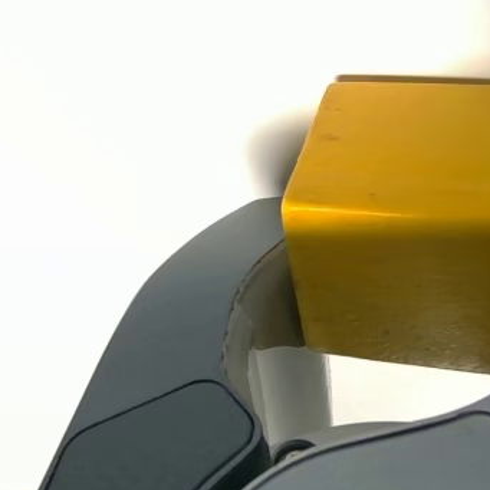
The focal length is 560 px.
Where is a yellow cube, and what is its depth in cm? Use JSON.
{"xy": [414, 203], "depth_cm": 8.6}
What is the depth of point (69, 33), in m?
0.128
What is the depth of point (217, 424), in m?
0.070
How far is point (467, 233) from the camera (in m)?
0.083
